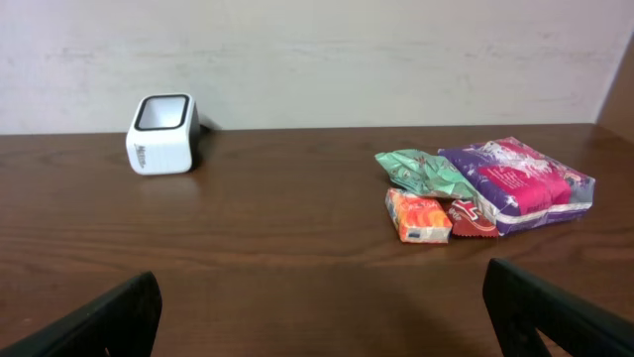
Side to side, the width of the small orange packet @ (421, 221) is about 6.7 centimetres.
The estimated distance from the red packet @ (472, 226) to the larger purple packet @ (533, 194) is 7.0 centimetres.
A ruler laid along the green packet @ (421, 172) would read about 11.0 centimetres.
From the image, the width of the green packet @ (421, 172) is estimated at 4.9 centimetres.
